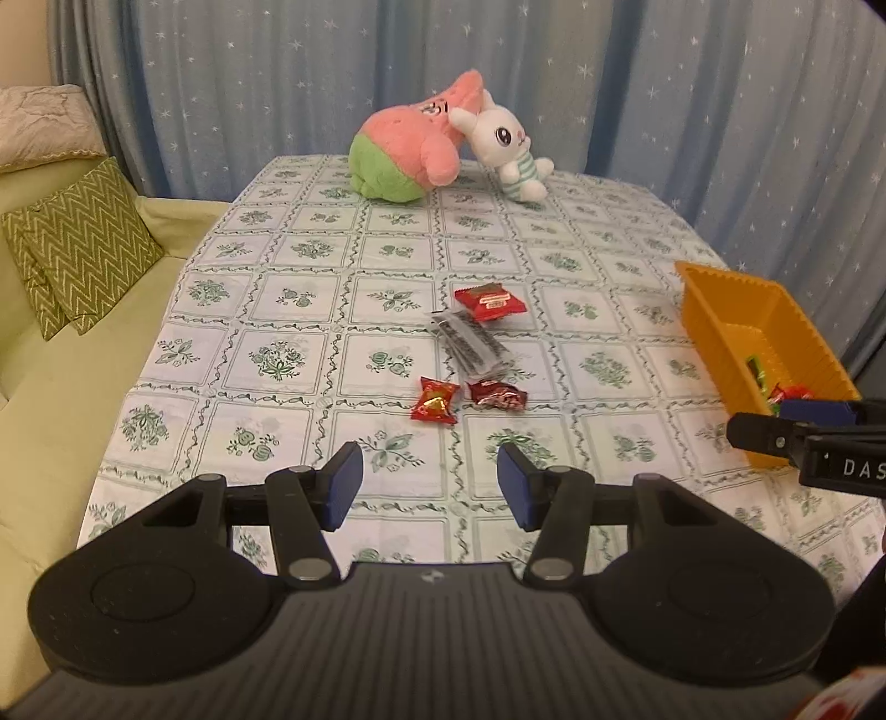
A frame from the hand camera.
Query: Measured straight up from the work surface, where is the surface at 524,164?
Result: Approx. 6.2 centimetres
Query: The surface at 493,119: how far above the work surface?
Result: Approx. 12.5 centimetres
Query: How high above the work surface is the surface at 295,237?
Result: Approx. 0.0 centimetres
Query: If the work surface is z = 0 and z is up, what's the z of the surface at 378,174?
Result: Approx. 5.1 centimetres
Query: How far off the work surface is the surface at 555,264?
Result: Approx. 0.0 centimetres
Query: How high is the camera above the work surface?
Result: Approx. 26.3 centimetres
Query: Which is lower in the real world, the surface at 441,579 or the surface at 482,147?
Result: The surface at 482,147
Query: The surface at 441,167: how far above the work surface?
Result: Approx. 7.6 centimetres
